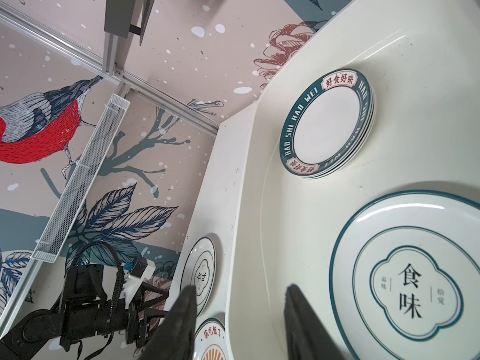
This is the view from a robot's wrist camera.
forward gap from the gripper tips along the gripper's axis to the thin-rimmed plate at (448, 295) (millimeters) = 71
the thin-rimmed plate at (448, 295) lateral offset from the gripper axis (millimeters) = 186 to the right
